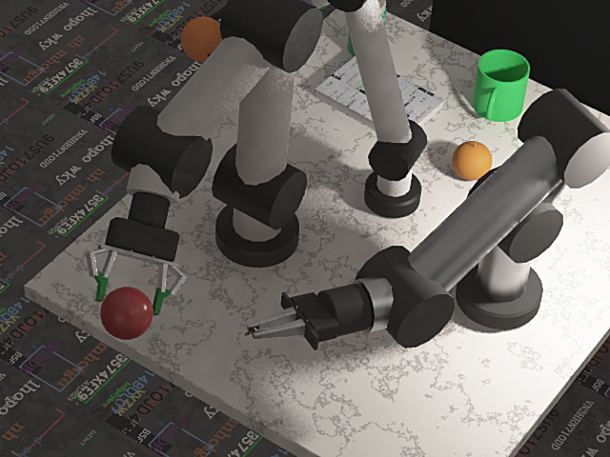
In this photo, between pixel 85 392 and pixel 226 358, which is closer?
pixel 226 358

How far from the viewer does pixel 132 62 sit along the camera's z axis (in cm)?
458.2

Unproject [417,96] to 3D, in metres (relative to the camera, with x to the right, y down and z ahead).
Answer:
(0.197, -0.230, 3.229)

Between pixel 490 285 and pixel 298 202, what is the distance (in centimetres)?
33.0

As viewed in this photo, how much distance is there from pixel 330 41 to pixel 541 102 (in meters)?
0.71

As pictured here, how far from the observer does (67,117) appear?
14.528ft

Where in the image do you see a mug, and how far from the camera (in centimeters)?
[500, 85], 316.3 centimeters

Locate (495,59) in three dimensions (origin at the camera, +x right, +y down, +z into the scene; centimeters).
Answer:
(33.2, -29.5, 323.2)

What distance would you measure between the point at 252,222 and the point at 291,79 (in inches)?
11.13

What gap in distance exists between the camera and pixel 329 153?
3.14 metres

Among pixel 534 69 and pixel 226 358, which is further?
pixel 534 69

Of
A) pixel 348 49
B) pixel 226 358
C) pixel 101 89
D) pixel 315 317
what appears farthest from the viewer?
pixel 101 89

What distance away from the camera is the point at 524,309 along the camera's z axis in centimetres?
286.9

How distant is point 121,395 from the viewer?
384.2 cm

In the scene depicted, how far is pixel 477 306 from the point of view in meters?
2.87

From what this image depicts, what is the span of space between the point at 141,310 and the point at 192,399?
120.2 cm

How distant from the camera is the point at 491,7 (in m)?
3.75

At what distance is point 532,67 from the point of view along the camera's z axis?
377.8cm
